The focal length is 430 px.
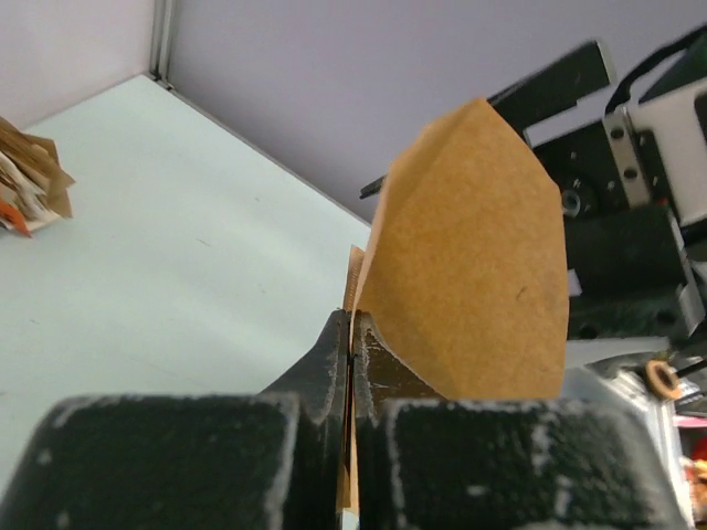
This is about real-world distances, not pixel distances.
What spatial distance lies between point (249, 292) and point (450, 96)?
1.479 ft

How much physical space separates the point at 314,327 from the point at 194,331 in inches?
6.98

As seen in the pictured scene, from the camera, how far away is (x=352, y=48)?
70.7 cm

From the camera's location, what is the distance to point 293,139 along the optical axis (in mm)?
864

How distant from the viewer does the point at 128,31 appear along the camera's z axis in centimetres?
73.0

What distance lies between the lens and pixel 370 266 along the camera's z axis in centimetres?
14.5

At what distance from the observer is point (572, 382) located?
86.3 cm

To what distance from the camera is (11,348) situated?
1.584ft

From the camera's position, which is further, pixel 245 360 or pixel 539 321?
pixel 245 360

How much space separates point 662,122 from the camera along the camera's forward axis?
0.196 meters

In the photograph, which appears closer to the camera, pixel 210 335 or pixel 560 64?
pixel 560 64

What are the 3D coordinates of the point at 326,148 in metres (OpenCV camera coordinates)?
(-0.061, -0.236, 0.850)

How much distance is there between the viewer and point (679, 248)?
19.3 cm

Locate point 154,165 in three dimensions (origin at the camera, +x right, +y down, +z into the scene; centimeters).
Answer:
(-33.5, -17.0, 70.7)

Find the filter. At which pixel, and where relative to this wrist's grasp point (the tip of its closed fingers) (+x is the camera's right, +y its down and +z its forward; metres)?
(464, 255), offset (0.039, -0.022, 0.002)

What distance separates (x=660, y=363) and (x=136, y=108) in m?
1.236

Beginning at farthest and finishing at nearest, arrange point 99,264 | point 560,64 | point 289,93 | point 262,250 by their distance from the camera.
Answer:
1. point 289,93
2. point 262,250
3. point 99,264
4. point 560,64

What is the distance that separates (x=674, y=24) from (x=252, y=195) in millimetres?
657
